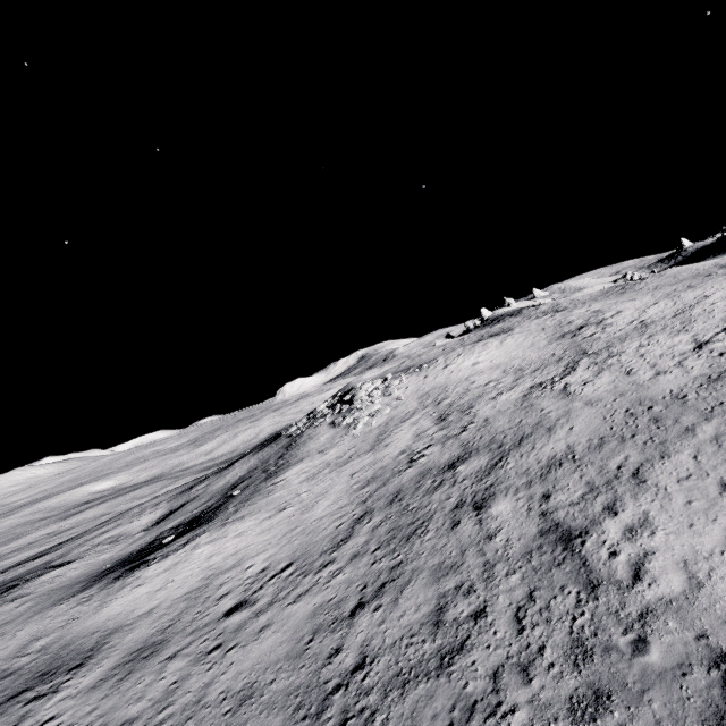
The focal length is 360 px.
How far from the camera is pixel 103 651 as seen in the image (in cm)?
1425

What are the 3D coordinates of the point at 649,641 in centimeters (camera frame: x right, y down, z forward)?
(586, 569, 742)

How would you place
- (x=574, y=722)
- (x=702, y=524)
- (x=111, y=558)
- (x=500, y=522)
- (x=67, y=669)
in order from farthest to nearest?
1. (x=111, y=558)
2. (x=67, y=669)
3. (x=500, y=522)
4. (x=702, y=524)
5. (x=574, y=722)

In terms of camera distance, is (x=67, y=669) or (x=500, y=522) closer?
(x=500, y=522)

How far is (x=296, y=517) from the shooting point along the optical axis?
64.7ft

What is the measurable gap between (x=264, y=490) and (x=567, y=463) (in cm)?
1933

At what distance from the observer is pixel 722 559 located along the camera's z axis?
8500 millimetres

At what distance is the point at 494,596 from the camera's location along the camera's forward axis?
32.7 feet

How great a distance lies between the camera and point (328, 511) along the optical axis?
18953 mm

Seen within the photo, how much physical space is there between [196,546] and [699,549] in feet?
71.8

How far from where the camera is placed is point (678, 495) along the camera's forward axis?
35.4 feet

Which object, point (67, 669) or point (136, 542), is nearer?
point (67, 669)

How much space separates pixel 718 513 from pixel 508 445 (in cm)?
841

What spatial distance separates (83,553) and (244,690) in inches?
1270

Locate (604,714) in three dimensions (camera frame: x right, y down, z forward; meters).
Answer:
(4.33, 6.31, 6.53)

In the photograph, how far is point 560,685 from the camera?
724cm

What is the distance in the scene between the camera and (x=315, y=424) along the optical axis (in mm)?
36688

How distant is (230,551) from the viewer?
18.6 meters

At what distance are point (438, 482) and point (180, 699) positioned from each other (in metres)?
11.7

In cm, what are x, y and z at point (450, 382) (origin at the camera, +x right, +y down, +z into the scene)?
(737, 166, 3044)

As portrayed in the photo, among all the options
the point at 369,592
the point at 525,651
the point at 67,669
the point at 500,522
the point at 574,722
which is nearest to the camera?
the point at 574,722

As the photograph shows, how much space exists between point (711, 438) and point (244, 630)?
57.1 feet

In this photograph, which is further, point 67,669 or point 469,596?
point 67,669
